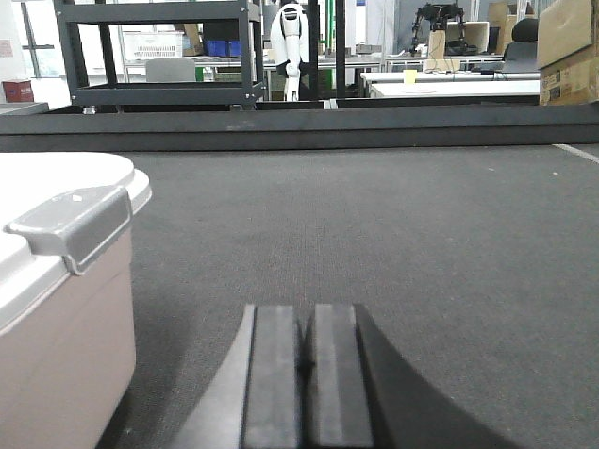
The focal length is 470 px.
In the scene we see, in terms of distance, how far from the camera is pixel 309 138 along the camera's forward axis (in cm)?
100.6

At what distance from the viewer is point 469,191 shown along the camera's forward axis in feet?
2.336

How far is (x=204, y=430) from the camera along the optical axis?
0.074 metres

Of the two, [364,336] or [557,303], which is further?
[557,303]

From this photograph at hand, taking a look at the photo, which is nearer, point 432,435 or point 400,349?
point 432,435

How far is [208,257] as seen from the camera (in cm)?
52.1

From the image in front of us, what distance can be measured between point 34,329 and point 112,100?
1747 millimetres

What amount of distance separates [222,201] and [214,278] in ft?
0.810

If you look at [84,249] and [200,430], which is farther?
[84,249]

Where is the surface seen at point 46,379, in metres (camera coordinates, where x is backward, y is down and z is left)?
(-0.210, 0.068, 0.111)

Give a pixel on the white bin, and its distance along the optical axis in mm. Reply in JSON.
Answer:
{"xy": [55, 311], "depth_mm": 207}

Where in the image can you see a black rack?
[159,51]

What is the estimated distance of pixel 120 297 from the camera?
0.928ft

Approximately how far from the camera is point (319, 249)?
534 mm

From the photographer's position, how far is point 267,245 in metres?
0.546

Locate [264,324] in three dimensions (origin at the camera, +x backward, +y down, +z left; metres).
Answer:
(-0.103, 0.022, 0.008)

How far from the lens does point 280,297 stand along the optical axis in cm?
43.6

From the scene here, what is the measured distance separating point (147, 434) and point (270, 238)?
1.005 ft

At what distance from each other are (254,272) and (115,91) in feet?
5.022
